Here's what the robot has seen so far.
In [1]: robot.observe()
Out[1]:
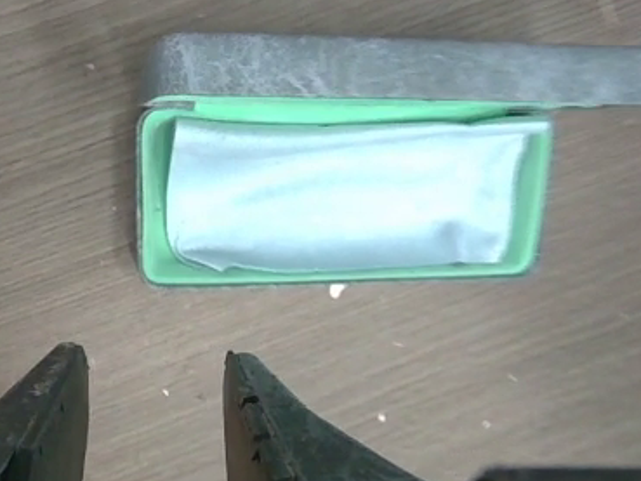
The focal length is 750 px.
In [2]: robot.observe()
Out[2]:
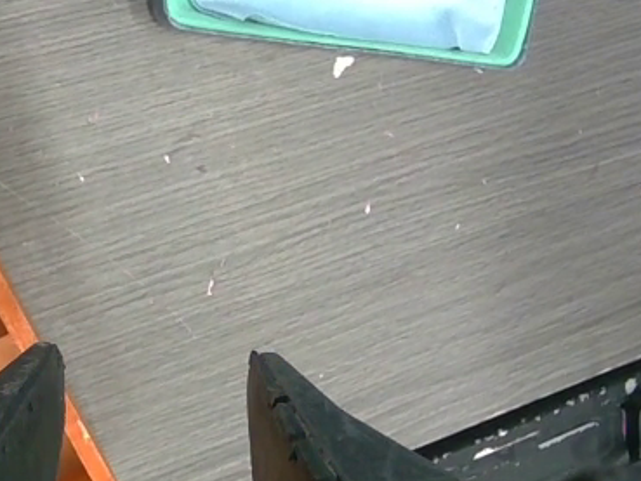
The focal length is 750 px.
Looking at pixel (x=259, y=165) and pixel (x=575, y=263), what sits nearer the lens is pixel (x=259, y=165).
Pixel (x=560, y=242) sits 15.7 inches from the camera.
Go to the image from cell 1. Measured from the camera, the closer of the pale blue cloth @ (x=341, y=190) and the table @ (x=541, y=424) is the pale blue cloth.
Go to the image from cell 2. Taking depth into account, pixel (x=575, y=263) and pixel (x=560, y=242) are 0.7 inches apart.
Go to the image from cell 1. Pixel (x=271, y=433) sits 3.9 inches from the camera.
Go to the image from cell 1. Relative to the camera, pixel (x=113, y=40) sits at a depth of 10.6 inches.
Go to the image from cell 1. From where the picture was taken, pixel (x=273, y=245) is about 11.9 inches away.
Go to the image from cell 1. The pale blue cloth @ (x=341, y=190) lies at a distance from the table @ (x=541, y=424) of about 5.7 inches.
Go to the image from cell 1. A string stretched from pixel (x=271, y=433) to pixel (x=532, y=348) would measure 10.6 inches.
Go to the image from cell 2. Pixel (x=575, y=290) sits 16.2 inches from the camera.
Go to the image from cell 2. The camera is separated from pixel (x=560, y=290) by 16.0 inches.
